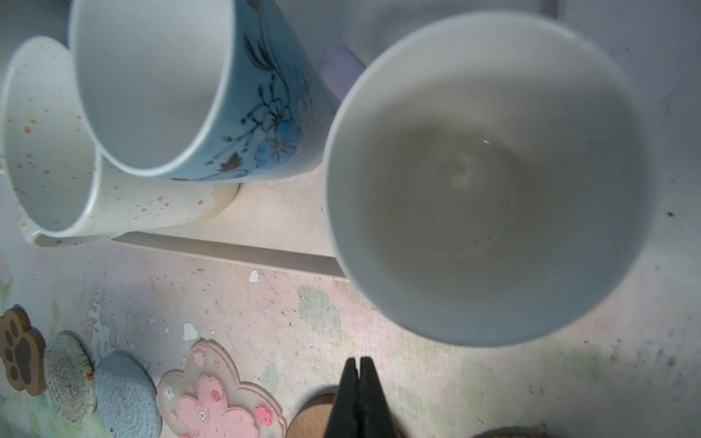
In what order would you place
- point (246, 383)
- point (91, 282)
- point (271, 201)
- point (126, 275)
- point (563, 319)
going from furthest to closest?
point (91, 282) > point (126, 275) > point (246, 383) > point (271, 201) > point (563, 319)

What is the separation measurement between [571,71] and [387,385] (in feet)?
0.611

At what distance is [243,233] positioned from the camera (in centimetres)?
20.6

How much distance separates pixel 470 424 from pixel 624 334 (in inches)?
3.98

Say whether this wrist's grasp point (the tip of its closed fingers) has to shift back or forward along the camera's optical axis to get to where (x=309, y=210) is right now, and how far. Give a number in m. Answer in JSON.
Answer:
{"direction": "forward", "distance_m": 0.090}

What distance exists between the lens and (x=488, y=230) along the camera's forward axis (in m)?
0.147

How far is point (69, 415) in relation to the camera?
324 millimetres

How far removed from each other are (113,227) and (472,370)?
0.733 feet

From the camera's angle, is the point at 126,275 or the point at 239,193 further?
the point at 126,275

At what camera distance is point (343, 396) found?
0.074 m

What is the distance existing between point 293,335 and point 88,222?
0.463 feet

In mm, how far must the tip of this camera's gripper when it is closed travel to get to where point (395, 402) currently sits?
109

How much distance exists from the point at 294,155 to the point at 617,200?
120 millimetres

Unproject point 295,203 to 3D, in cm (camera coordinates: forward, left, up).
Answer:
(18.7, 4.6, 1.8)

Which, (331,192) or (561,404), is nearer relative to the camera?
(331,192)

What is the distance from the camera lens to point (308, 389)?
0.200 metres

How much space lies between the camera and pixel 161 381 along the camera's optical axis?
0.261 meters

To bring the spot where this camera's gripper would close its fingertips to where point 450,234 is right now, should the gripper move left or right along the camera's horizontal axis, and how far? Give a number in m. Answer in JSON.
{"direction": "right", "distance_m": 0.060}

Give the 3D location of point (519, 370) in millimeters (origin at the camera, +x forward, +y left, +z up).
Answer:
(149, -98, -80)

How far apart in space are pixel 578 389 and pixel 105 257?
1.420ft

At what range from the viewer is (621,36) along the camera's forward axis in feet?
0.402

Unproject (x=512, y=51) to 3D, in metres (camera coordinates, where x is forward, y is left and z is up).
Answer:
(0.068, -0.043, 0.046)

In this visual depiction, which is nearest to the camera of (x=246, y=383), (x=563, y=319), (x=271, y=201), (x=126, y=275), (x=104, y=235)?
(x=563, y=319)

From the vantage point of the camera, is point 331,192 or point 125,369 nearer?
point 331,192

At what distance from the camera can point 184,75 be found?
12.6cm

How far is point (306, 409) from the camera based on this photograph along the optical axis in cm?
19.2

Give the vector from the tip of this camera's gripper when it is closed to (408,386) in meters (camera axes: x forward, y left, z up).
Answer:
(0.078, -0.037, -0.052)
